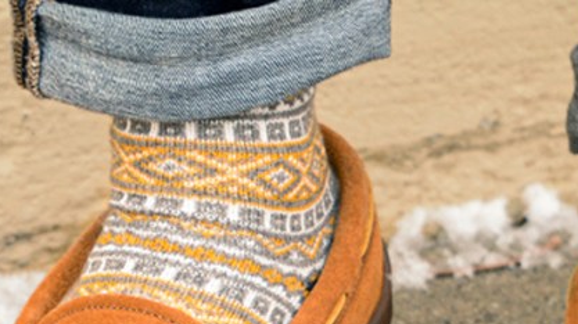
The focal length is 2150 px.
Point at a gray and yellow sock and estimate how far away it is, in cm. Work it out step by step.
Location: (219, 220)
Edges: (81, 294), (316, 126)
Span in the image = sqrt((316 - 81)^2 + (294 - 126)^2) = 289 px
Real span: about 13.7 cm
Distance from the camera = focal length * real span / span in the image = 2150 * 13.7 / 289 = 101.9 cm
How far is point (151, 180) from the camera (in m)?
1.01
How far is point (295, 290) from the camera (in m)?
1.04
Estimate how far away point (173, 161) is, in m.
1.00
